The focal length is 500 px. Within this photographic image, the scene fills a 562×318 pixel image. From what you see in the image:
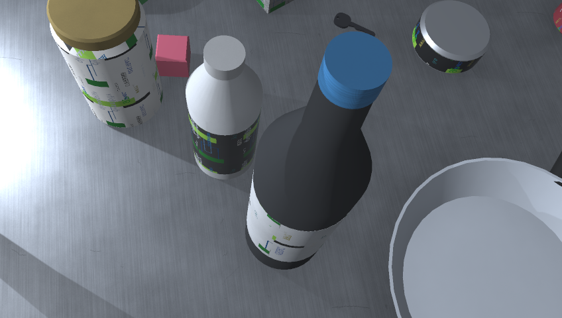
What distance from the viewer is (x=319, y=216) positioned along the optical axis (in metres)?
0.306

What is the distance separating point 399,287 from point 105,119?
0.329m

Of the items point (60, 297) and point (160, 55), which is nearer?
point (60, 297)

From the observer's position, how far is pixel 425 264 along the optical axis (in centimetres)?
49.0

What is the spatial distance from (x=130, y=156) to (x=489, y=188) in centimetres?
37.2

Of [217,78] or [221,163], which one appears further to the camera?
[221,163]

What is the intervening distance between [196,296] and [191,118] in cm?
16.7

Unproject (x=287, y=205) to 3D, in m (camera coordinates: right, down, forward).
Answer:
(0.004, 0.028, 0.304)

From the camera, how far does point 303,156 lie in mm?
276

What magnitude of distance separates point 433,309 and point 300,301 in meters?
0.128

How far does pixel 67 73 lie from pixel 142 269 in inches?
9.04

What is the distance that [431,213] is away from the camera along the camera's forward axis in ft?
1.675

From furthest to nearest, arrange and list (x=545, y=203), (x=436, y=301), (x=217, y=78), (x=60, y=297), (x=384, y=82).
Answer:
(x=545, y=203)
(x=436, y=301)
(x=60, y=297)
(x=217, y=78)
(x=384, y=82)

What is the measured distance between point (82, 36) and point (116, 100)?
0.289 ft

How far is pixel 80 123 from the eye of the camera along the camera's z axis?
51.3 cm

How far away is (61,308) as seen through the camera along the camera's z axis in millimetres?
443

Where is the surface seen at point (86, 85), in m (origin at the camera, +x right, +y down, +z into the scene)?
(-0.172, -0.065, 0.439)

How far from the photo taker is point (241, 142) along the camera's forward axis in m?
0.430

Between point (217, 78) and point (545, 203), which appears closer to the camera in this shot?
point (217, 78)

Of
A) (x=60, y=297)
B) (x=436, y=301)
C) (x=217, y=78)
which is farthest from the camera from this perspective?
(x=436, y=301)

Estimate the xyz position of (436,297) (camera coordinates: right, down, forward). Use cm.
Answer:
(15.0, 13.3, 47.8)

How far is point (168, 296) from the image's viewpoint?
1.499 ft

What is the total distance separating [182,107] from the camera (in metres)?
0.532
